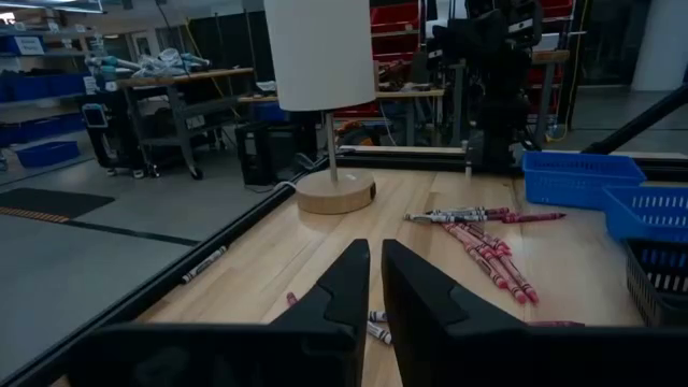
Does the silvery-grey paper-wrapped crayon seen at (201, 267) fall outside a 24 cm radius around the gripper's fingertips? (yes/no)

yes

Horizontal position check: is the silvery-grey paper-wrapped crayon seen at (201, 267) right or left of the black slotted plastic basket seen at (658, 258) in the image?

left

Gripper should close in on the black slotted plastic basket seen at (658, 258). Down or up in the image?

down

